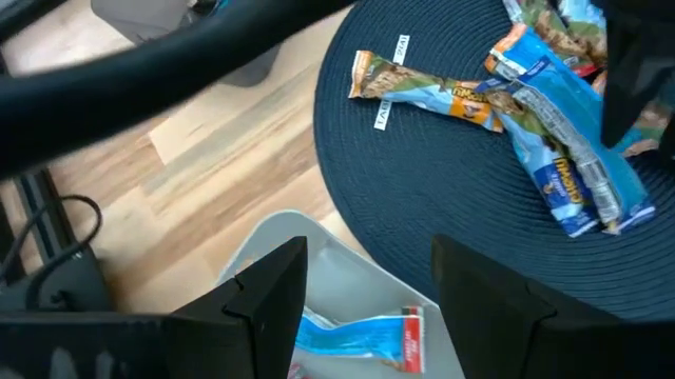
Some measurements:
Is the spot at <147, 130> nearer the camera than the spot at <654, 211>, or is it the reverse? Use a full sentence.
Between the spot at <147, 130> and the spot at <654, 211>, the lens is nearest to the spot at <654, 211>.
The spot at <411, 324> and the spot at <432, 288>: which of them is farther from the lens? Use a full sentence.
Of the spot at <411, 324> and the spot at <432, 288>, the one with the larger depth is the spot at <432, 288>.
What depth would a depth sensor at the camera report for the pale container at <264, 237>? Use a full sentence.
The camera is separated from the pale container at <264, 237> by 211mm.
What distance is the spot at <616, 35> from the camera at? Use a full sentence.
The image puts the spot at <616, 35> at a depth of 174mm.
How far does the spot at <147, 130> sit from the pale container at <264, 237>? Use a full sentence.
Between the pale container at <264, 237> and the spot at <147, 130>, the distance is 211mm.
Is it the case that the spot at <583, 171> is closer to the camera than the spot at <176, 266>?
yes
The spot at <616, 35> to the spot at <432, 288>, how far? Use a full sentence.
The 3D distance between the spot at <616, 35> and the spot at <432, 288> comes to 189mm.
